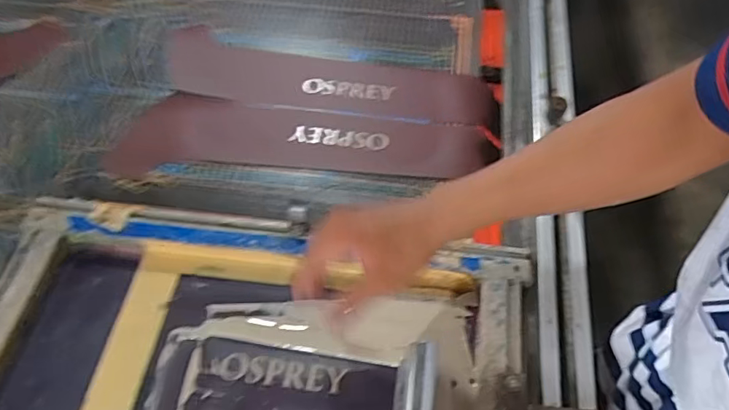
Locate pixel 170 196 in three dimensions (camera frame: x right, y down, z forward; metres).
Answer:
(-0.228, -0.010, 0.626)

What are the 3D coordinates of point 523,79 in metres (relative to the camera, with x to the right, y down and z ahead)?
(0.219, -0.172, 0.687)

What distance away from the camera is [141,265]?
22.72 inches

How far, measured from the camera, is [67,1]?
820 mm

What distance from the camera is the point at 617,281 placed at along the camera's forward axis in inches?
48.97

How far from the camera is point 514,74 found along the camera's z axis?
2.271ft

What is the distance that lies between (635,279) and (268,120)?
1021 mm

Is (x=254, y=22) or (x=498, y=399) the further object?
(x=254, y=22)

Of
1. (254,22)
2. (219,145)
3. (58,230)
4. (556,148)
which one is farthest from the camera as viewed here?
(254,22)

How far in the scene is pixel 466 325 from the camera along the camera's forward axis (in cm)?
52.3

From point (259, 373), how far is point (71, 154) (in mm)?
376

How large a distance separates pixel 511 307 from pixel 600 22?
68.53 inches

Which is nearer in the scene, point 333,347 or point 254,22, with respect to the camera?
point 333,347

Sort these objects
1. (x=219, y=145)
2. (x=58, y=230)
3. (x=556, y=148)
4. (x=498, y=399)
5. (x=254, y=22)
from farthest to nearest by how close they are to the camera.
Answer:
(x=254, y=22)
(x=219, y=145)
(x=58, y=230)
(x=498, y=399)
(x=556, y=148)

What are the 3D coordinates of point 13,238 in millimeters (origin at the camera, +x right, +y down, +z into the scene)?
(-394, 38, 607)

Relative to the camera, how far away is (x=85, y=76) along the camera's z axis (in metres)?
0.729

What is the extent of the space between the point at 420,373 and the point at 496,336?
12.0cm

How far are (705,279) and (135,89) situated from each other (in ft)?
2.304

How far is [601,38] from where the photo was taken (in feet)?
6.142

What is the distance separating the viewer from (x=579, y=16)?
183.9 centimetres

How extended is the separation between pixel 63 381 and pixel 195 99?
36.6 centimetres

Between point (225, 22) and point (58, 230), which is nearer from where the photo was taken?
point (58, 230)

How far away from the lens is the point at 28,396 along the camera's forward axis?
51.3 centimetres
